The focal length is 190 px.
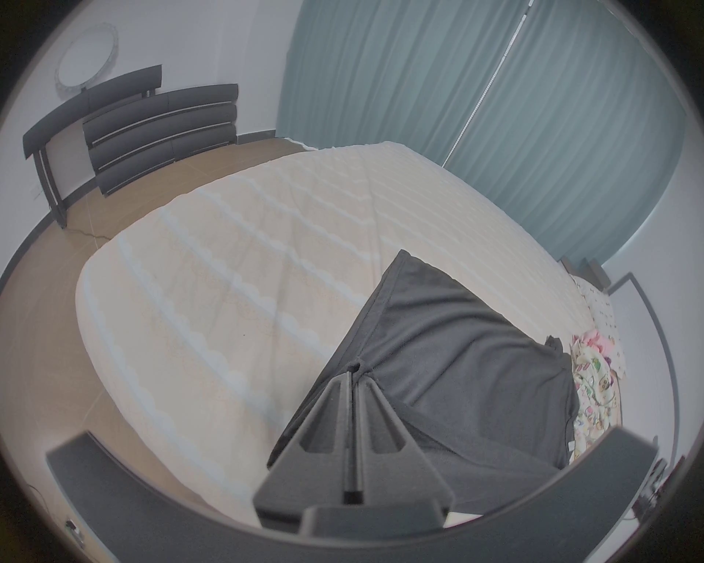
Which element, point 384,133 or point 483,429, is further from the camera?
point 384,133

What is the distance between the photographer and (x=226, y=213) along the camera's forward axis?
0.825 feet

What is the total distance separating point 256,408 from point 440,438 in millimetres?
180

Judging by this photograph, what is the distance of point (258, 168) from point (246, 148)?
5.229ft

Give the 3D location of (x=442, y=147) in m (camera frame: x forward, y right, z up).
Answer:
(1.134, 0.668, 0.980)

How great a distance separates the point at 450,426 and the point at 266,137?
240.0cm

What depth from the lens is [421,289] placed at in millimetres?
270

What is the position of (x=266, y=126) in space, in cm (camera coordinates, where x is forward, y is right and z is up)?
(151.2, -87.0, 158.6)

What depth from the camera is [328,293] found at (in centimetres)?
23.0

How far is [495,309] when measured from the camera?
0.323 meters

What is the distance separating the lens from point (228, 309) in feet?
0.587

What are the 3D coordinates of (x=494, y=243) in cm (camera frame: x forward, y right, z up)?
(52.7, 46.9, 12.6)

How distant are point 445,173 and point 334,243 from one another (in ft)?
3.122

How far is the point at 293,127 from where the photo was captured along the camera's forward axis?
1543 millimetres

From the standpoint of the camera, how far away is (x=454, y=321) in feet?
0.842

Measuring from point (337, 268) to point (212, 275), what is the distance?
15.8cm

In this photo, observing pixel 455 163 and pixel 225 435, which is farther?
pixel 455 163

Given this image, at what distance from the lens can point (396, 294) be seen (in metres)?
0.247

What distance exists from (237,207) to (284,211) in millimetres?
77

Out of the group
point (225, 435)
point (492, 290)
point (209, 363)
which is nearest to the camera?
point (225, 435)

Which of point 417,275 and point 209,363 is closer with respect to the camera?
point 209,363

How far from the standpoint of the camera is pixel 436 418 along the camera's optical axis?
0.545 feet

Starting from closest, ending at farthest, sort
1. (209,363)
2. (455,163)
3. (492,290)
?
(209,363) < (492,290) < (455,163)
